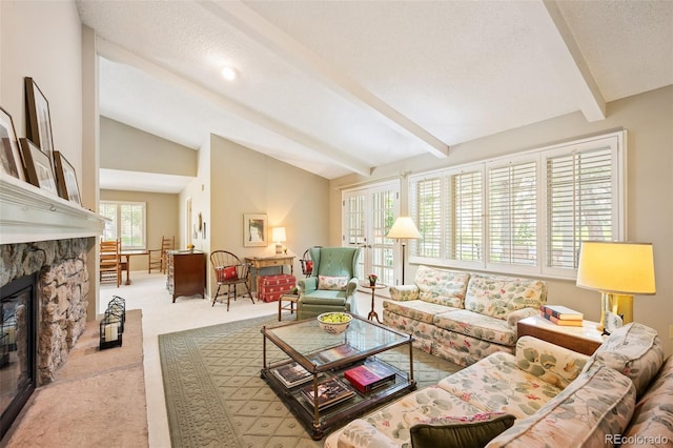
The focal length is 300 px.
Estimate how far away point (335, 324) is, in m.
2.373
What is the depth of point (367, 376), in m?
2.219
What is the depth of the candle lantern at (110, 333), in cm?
243.4
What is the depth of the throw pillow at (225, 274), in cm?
473.0
